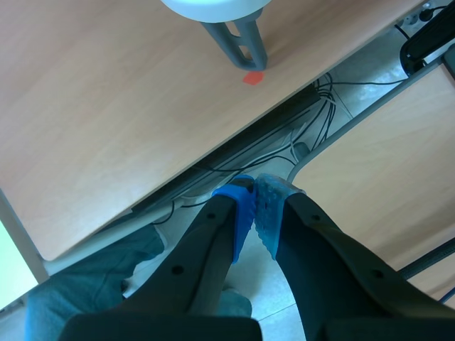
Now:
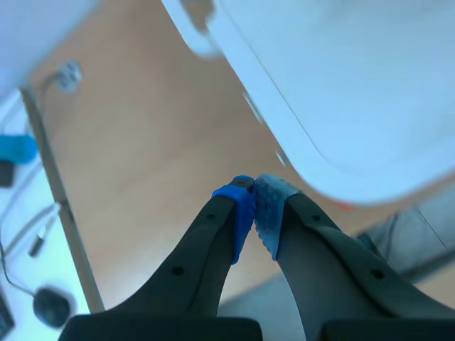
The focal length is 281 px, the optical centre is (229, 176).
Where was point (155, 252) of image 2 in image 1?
[66, 156]
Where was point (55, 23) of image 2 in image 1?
out of view
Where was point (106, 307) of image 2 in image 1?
[25, 222]
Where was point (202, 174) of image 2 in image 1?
[105, 61]
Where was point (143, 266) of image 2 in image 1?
[57, 173]
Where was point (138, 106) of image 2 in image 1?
out of view
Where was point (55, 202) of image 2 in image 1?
out of view
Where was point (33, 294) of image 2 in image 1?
out of view
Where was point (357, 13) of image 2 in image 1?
out of view
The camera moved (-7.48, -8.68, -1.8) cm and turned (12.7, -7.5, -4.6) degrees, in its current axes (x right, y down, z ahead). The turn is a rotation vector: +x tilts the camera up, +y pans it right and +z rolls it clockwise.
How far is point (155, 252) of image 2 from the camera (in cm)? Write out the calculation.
In image 1: (66, 156)
Lens distortion: small
Without the rotation = (66, 156) rotated by (-12.7, 7.5, 4.6) degrees = (111, 207)
Shift in y = 207 - 252 = -45 px
Pixels from centre = 207 - 176 = 31 px
Depth = (focal length * move down - pixels from centre * move ahead) / shift = (281 * (-8.68) - 31 * (-1.8)) / (-45) = (-2439.08 - (-55.8)) / (-45) = -2383.28 / (-45) = 53.0 cm
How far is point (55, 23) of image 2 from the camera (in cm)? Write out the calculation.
In image 1: out of view, so can't triangulate
Depth ~ 63.4 cm
